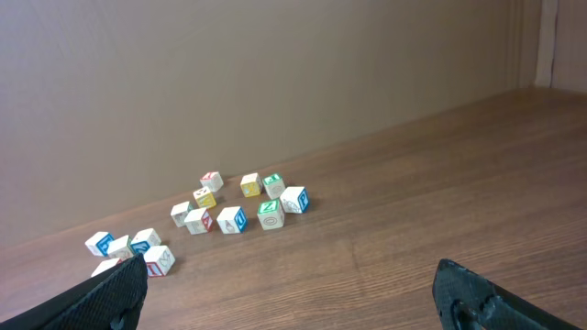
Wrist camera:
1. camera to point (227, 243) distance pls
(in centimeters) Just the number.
43.5
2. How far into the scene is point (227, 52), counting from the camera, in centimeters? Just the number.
54.6
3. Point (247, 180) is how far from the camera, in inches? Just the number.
21.2
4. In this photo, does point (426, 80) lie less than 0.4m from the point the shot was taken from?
no
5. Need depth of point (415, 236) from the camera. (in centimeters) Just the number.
34.2
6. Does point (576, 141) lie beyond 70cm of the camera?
no
